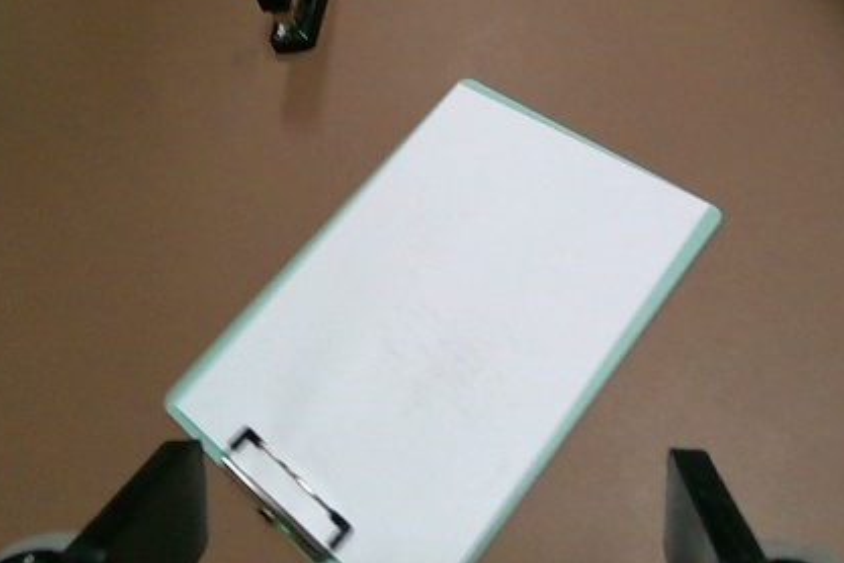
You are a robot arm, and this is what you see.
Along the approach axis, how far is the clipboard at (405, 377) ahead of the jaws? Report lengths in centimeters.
About 30 cm.

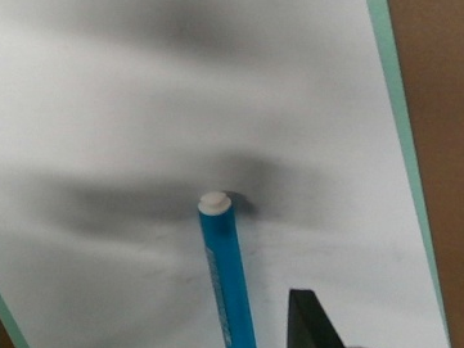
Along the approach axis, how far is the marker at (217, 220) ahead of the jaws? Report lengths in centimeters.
About 6 cm.

